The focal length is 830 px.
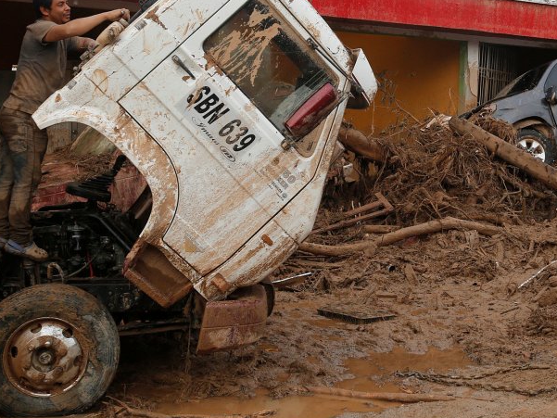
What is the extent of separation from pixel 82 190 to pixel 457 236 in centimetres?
580

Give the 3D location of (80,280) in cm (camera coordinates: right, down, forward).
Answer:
(-128, 46, 541)

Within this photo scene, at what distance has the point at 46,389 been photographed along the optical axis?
5.07 metres

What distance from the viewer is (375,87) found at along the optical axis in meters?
5.51

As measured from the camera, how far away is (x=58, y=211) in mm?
5793

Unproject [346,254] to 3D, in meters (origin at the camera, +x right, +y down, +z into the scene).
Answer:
(0.82, 0.55, 9.95)

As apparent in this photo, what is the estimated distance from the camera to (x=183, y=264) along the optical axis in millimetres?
5117

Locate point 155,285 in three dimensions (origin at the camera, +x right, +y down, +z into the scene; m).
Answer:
(-0.77, 0.47, 5.19)

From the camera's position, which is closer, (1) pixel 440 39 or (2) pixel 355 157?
(2) pixel 355 157

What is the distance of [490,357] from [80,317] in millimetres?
3321

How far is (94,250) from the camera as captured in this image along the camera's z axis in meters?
5.59

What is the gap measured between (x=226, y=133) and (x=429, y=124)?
781 centimetres

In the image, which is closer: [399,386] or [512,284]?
[399,386]

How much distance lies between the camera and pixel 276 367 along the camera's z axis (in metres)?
6.17

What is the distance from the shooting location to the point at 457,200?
11111 mm

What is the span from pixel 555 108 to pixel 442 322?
659cm

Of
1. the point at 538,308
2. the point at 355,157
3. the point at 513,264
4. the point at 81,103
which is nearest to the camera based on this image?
the point at 81,103

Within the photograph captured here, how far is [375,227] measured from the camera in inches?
422

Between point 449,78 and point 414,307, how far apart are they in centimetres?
926

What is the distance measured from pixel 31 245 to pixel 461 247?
19.6 feet

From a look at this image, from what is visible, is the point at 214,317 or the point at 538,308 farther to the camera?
the point at 538,308

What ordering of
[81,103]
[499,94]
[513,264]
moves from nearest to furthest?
[81,103]
[513,264]
[499,94]

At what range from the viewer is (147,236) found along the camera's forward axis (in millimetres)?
5068
